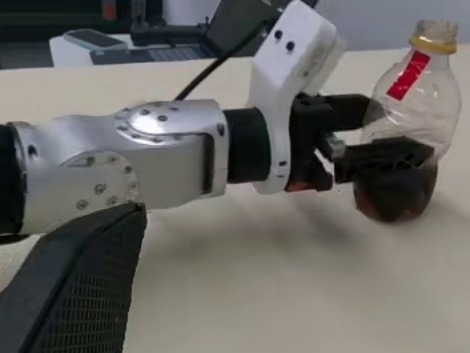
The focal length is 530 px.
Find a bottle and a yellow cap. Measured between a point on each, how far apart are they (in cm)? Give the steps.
Bottle: at (414, 108), depth: about 33.5 cm
Yellow cap: at (436, 35), depth: about 32.2 cm
Gap in the image plane: about 4.5 cm
Depth gap = 33.5 - 32.2 = 1.3 cm
Straight-line distance = sqrt(gap in the image plane^2 + depth gap^2) = sqrt(4.5^2 + 1.3^2) = 4.7 cm
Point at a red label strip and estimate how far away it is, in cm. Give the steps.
Location: (409, 76)
Edges: (394, 97), (424, 53)
Size in pixels = sqrt((424 - 394)^2 + (97 - 53)^2) = 53 px
True size: about 3.3 cm
Depth = focal length * true size / size in pixels = 530 * 3.3 / 53 = 33.0 cm
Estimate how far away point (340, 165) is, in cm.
33.3
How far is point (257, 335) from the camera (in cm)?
28.6
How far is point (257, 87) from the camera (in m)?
0.319
